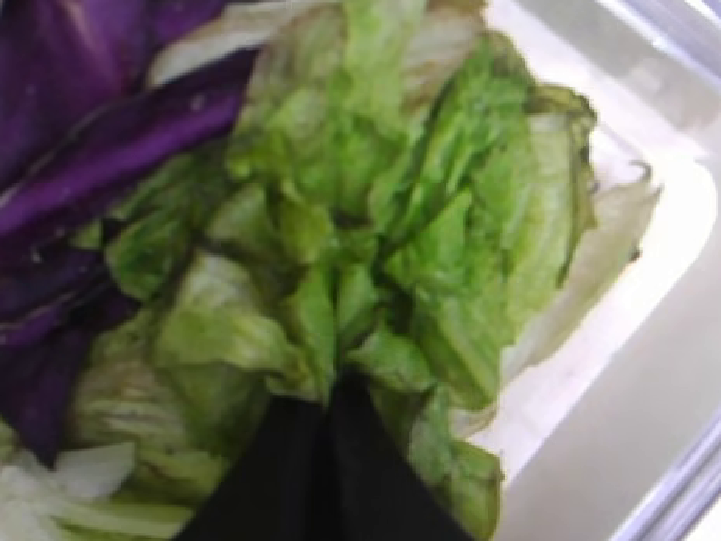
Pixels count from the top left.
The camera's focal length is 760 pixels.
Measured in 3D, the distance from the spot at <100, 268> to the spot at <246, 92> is 3.9 centimetres.
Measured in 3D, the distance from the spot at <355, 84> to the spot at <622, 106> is 5.1 centimetres.
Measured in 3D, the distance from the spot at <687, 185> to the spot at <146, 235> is 9.6 centimetres.
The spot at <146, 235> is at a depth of 11.4 centimetres.
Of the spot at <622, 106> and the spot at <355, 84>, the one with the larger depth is the spot at <622, 106>.
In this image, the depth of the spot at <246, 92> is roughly 10.4 centimetres.
